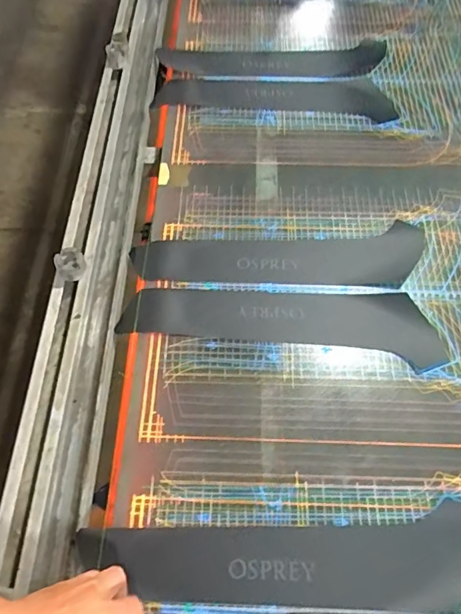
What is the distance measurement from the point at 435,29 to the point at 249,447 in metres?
0.970

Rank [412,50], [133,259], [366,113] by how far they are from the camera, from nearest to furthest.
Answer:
[133,259], [366,113], [412,50]

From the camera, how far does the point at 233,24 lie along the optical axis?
103.2 cm

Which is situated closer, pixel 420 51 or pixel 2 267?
pixel 420 51

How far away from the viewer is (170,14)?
1.098m

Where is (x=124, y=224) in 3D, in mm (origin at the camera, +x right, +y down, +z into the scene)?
(-166, -129, 752)

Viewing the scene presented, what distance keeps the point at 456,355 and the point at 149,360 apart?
0.408 m

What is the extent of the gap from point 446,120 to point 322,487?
69.2 centimetres

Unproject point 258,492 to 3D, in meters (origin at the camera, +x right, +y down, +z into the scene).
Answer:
(0.033, 0.215, 0.558)

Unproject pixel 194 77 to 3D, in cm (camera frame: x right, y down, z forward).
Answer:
(-7.1, -44.7, 93.7)

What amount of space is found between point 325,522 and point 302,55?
2.849 ft

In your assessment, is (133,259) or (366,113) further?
(366,113)

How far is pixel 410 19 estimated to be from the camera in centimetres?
104.2

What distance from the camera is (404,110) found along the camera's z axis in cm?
89.1

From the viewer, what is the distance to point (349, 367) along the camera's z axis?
2.073 feet

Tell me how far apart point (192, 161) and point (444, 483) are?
1.984 feet

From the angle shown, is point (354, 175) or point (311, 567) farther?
point (354, 175)

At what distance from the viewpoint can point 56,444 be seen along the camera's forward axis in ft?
1.846

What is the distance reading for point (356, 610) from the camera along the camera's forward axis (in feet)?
1.641

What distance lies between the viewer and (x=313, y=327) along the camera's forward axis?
0.664m

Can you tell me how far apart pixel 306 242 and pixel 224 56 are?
0.498 m

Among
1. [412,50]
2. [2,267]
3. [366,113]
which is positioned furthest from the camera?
[2,267]

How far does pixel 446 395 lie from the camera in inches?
24.26
